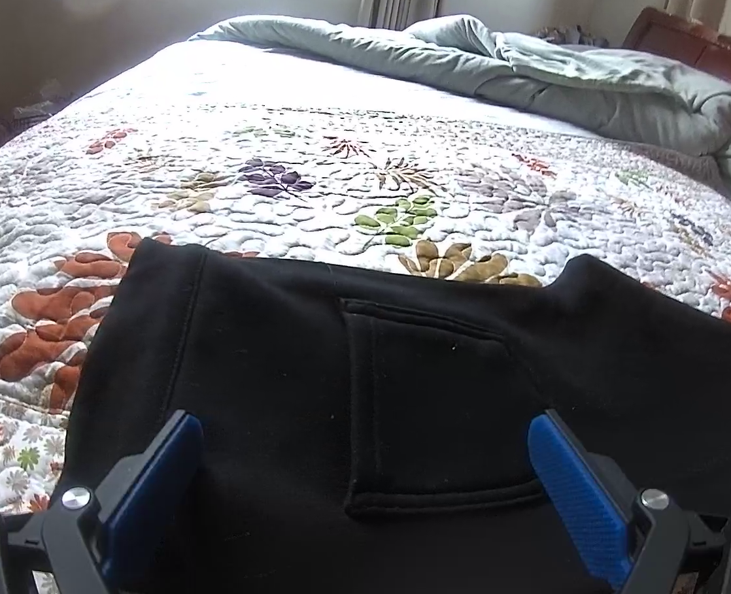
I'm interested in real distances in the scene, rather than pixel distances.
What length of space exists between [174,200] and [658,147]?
3.426ft

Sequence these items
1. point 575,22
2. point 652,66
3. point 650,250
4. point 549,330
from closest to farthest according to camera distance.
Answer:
point 549,330, point 650,250, point 652,66, point 575,22

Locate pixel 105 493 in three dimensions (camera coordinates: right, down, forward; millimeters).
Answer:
(-57, 43, 67)

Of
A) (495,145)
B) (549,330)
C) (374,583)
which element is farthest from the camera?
(495,145)

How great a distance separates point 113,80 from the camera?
79.6 centimetres

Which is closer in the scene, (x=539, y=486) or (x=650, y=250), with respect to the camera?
(x=539, y=486)

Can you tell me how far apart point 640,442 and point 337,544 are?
0.18 metres

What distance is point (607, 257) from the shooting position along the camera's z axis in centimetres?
35.4

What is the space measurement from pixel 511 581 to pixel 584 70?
1.14 meters

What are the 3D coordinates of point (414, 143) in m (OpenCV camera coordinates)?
(0.070, -0.219, 0.540)

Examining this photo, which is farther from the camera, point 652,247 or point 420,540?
point 652,247

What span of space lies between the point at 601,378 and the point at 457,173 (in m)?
0.31

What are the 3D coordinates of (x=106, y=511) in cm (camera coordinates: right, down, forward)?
(-5.3, 4.4, 6.1)

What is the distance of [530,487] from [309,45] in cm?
133.6

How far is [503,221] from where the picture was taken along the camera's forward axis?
1.215 feet

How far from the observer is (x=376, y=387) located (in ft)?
0.54

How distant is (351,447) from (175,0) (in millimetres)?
2258

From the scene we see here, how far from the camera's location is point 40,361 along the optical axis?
0.565ft

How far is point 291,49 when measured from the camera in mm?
1144

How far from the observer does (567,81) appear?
835mm

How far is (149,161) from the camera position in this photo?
0.39 meters

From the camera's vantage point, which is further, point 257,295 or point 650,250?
point 650,250

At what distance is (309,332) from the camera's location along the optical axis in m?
0.17
